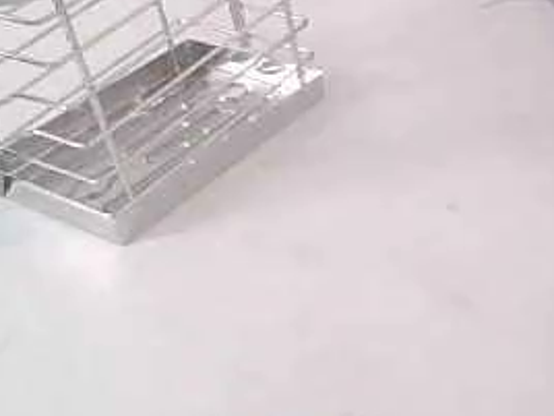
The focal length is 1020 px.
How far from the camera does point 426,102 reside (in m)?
0.523

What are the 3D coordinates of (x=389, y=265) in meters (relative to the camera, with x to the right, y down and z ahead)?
(0.046, 0.023, 0.410)

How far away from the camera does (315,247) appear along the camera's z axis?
428mm

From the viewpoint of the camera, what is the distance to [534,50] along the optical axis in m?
0.556

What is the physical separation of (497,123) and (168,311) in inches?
7.63

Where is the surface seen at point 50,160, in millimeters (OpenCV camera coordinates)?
(-111, -23, 507)

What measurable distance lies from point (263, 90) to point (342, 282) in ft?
0.538

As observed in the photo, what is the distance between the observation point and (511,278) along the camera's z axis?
39.4 centimetres

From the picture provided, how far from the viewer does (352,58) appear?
1.882 ft

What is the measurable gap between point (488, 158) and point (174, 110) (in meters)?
0.165

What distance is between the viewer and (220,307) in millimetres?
403

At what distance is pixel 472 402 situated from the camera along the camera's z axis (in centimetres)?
34.1

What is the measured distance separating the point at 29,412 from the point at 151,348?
0.050 m

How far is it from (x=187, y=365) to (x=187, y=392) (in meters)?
0.015

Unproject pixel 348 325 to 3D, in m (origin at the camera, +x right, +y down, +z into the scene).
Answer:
(0.027, 0.045, 0.382)

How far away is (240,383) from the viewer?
366 millimetres

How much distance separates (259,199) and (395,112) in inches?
3.82

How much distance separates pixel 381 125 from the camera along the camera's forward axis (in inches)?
20.02
